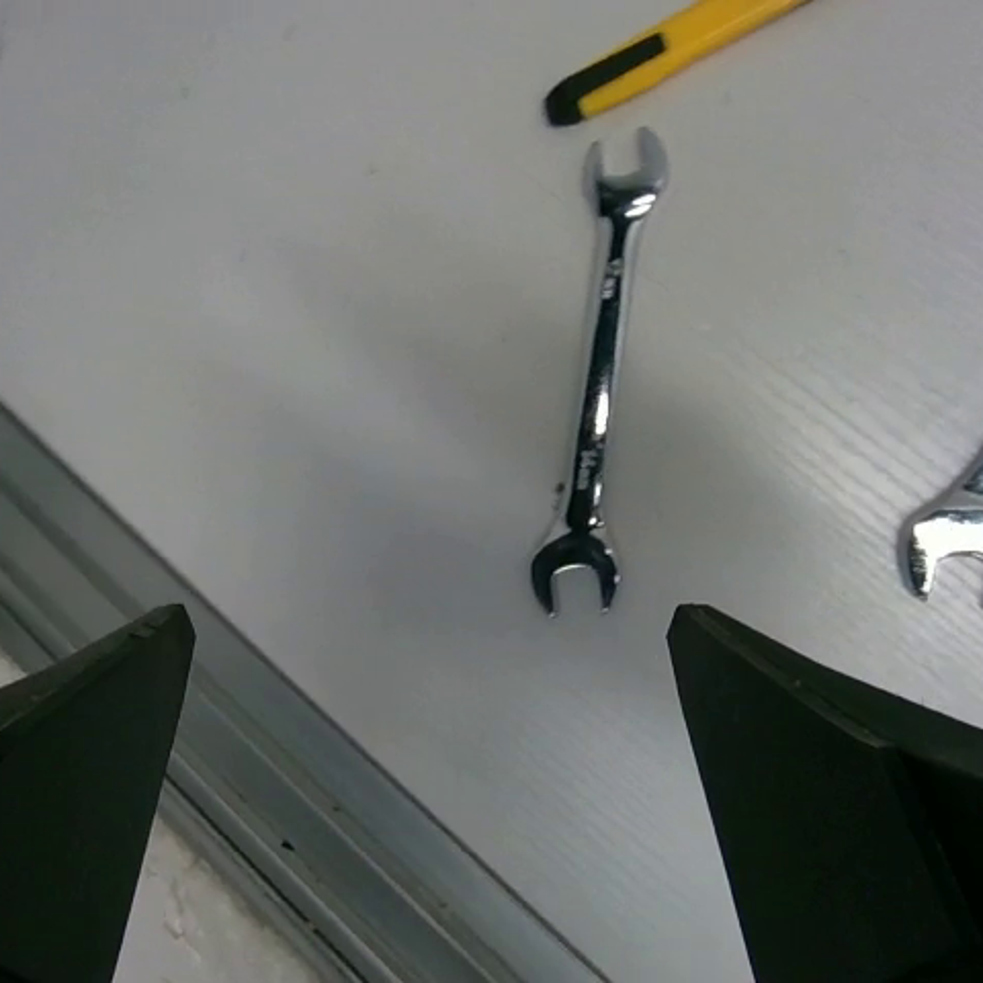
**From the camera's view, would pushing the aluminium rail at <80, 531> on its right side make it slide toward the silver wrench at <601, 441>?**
no

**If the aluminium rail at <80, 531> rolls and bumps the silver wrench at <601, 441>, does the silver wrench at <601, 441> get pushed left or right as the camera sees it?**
right

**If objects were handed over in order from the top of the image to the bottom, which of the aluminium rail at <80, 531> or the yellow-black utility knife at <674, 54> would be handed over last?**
the aluminium rail

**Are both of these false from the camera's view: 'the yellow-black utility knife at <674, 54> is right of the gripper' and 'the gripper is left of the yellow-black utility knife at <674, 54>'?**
no

